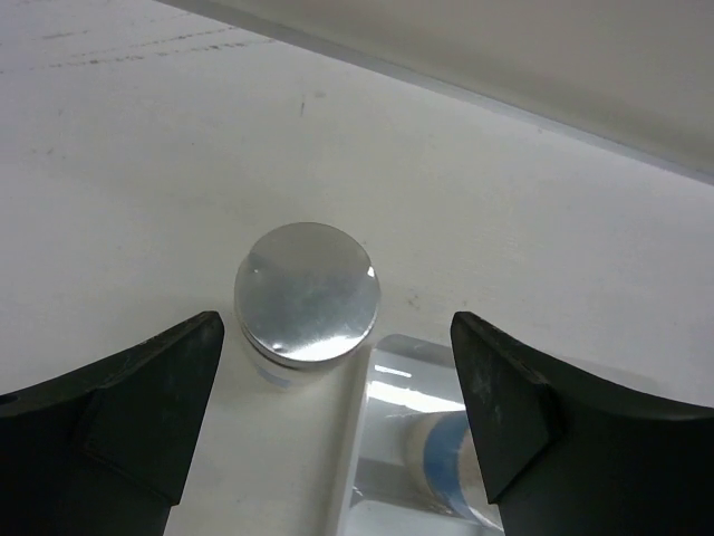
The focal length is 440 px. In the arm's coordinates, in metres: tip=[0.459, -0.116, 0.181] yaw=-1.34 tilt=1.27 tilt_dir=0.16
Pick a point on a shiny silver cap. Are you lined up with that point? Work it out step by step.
Shiny silver cap: pixel (306, 279)
Where the gripper would land, going straight down: (327, 334)
Error right in the image ≈ -0.008 m
Error up in the image ≈ 0.021 m
Image right, in the arm's axes = (cos(yaw), sin(yaw)) = (cos(-1.34), sin(-1.34)) = (0.229, -0.973)
Image up, in the arm's axes = (-sin(yaw), cos(yaw)) = (0.973, 0.229)
Move = error right × image right + error up × image up = -0.008 × (0.229, -0.973) + 0.021 × (0.973, 0.229) = (0.019, 0.013) m
Goal = tip + move = (0.459, -0.116) + (0.019, 0.013) = (0.478, -0.103) m
Length of the move = √(0.019² + 0.013²) = 0.023 m
Lined up (within 0.02 m)? 0.023 ≥ 0.02, so no
